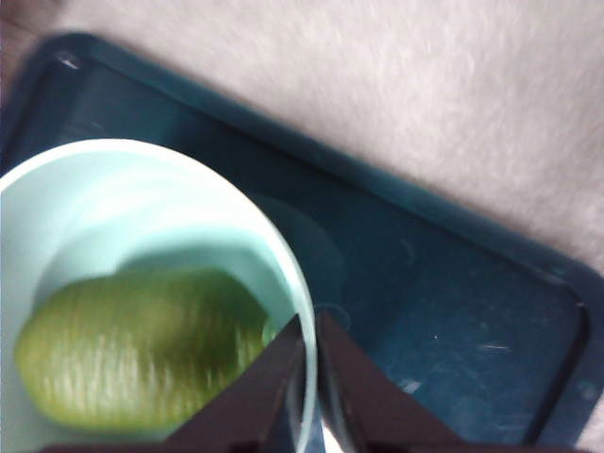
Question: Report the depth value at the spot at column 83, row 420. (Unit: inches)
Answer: 5.1 in

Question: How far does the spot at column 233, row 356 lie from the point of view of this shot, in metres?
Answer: 0.131 m

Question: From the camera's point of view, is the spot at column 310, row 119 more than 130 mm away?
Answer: yes

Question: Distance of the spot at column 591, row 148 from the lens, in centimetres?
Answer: 16.3 cm

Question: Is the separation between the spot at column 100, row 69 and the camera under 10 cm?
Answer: no

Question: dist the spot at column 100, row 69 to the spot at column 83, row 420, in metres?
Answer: 0.145 m

